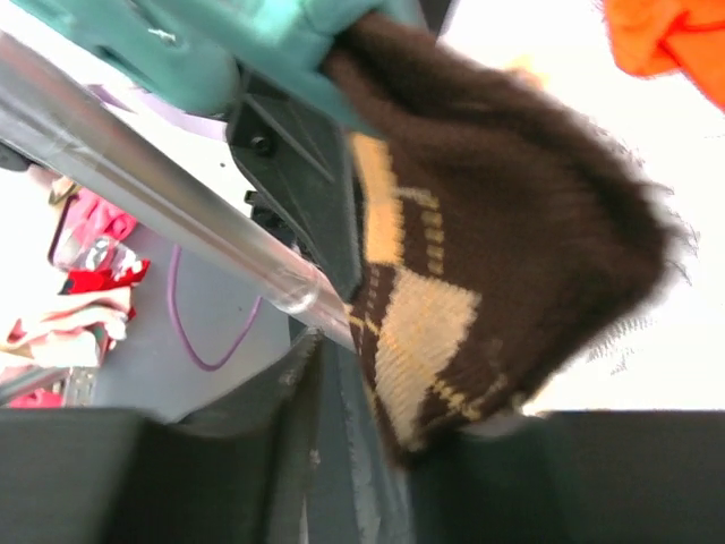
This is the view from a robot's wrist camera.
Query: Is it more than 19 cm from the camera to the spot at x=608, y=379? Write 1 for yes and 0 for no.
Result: 1
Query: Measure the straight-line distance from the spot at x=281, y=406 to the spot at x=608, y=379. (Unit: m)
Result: It's about 0.34 m.
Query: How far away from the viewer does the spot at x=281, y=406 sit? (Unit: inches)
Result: I'd say 3 in.
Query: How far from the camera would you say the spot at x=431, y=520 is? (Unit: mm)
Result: About 67 mm.
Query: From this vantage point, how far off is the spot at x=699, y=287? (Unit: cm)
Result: About 34 cm from the camera.
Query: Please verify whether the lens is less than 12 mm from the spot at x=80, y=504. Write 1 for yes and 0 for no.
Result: 0
